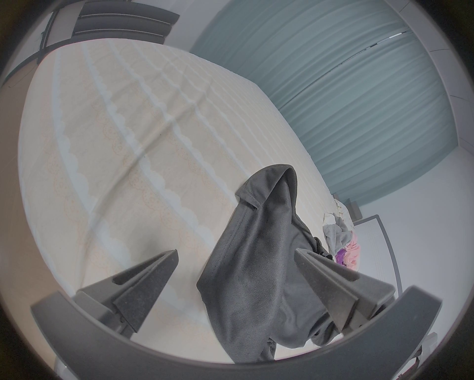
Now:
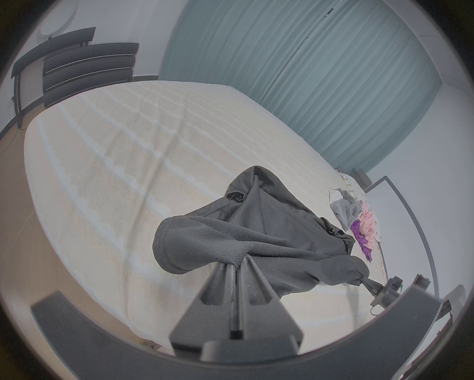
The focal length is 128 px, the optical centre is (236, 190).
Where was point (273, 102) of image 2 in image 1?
[291, 113]
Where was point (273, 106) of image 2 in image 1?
[290, 117]
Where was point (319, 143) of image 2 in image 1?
[323, 165]
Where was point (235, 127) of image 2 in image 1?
[254, 122]
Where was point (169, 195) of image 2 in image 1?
[168, 165]
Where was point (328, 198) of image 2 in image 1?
[323, 220]
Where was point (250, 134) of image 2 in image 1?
[265, 133]
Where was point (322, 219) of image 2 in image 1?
[316, 239]
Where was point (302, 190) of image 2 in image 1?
[302, 205]
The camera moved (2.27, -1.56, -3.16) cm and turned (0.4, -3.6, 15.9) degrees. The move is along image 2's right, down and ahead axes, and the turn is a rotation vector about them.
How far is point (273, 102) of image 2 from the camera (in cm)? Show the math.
In image 1: (291, 113)
Lens distortion: too large to triangulate
Estimated depth: about 125.6 cm
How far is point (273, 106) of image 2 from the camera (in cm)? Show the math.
In image 1: (290, 117)
Lens distortion: too large to triangulate
Estimated depth: about 128.8 cm
